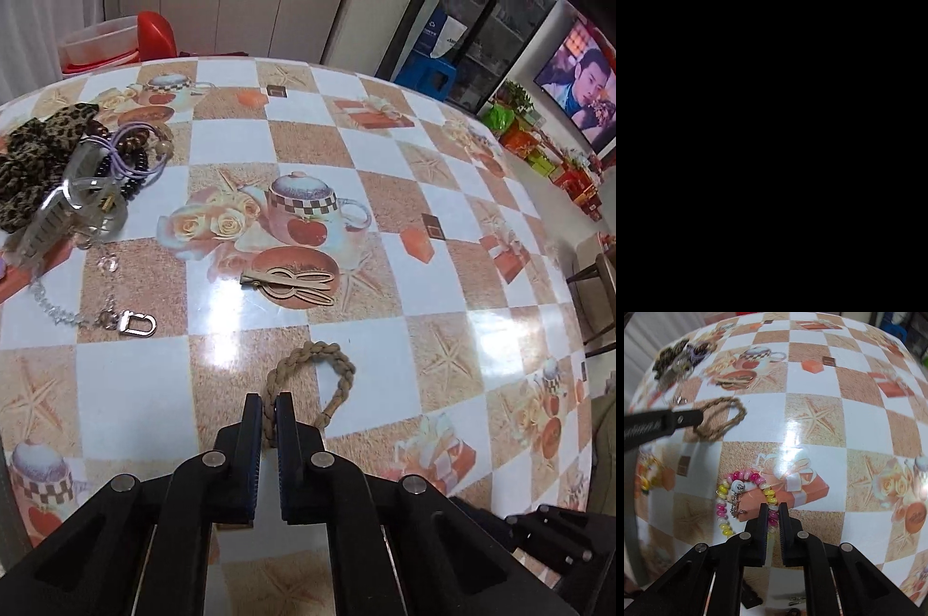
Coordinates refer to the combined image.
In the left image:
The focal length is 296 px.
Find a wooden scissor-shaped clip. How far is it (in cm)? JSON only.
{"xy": [295, 283], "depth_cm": 16.9}
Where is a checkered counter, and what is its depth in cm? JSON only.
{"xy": [386, 342], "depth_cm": 17.1}
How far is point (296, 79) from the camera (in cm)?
24.6
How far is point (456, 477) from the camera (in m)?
0.152
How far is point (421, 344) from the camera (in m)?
0.175
